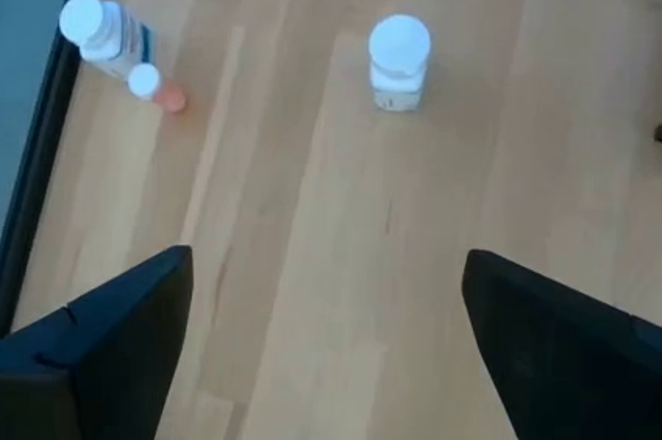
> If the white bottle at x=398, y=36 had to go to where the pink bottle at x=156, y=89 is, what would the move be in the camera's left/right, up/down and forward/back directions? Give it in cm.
17.5 cm left / 2.2 cm down / 6.7 cm forward.
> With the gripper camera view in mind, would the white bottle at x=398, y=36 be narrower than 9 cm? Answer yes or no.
Yes.
